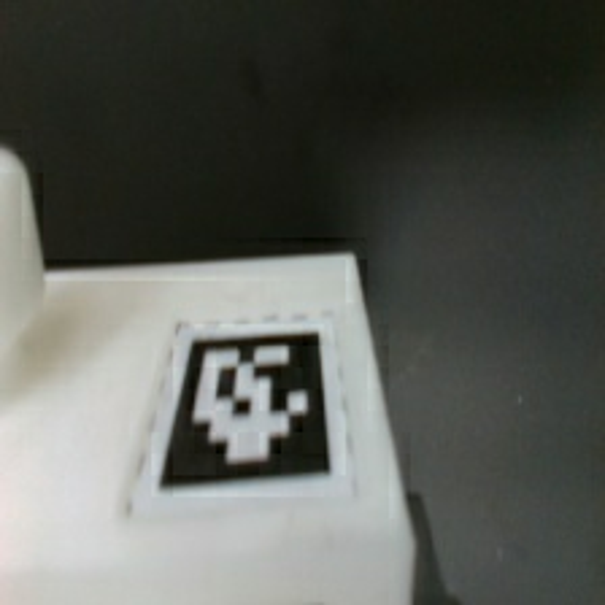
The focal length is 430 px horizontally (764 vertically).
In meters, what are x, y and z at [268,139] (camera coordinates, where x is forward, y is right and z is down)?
(0.098, -0.009, -0.021)

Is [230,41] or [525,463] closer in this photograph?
[230,41]

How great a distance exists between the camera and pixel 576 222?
0.340 ft

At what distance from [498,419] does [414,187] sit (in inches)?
1.73

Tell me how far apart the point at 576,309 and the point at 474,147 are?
3.7 centimetres

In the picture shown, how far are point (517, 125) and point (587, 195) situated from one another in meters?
0.021

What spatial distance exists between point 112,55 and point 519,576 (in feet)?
0.438

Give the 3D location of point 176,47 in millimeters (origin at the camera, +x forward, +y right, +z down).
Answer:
(94, -29, -31)

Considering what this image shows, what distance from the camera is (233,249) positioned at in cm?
10.4

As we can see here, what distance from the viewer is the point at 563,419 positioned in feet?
0.377

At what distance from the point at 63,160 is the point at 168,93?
0.087ft

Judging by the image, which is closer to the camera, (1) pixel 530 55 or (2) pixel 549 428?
(1) pixel 530 55

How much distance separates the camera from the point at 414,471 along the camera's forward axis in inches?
4.63

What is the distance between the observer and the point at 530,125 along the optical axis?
99 mm

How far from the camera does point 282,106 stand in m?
0.097

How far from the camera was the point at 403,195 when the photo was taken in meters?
0.102

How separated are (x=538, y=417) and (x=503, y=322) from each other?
0.065 feet

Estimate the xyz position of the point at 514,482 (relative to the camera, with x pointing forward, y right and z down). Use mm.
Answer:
(119, 58, 29)

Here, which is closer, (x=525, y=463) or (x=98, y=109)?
(x=98, y=109)

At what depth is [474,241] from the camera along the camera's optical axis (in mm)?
104

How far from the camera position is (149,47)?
0.094 meters
